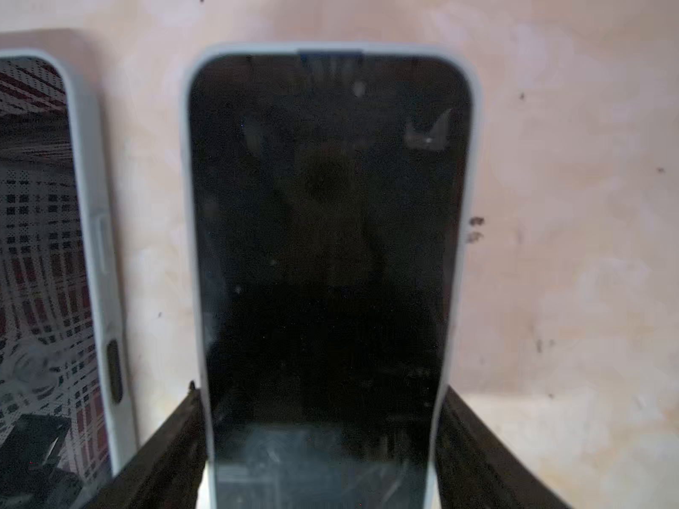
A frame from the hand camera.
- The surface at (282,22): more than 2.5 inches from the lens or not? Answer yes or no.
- Yes
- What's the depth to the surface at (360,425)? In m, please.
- ~0.087 metres
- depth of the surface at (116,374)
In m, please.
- ~0.092 metres
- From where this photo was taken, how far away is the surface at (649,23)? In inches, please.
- ~4.0 inches
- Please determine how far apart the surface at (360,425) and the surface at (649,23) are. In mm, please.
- ~155 millimetres
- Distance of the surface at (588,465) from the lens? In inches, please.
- ~4.5 inches
